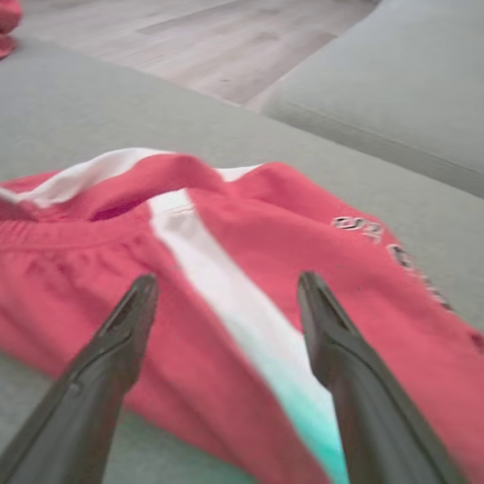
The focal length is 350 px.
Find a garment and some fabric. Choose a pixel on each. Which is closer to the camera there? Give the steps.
Garment: pixel (35, 246), depth ≈ 16.6 cm
Fabric: pixel (438, 89), depth ≈ 51.1 cm
Comparison: 16.6 < 51.1
Closer to the camera: garment
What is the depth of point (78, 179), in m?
0.20
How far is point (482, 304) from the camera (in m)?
0.21
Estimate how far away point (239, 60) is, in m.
1.51
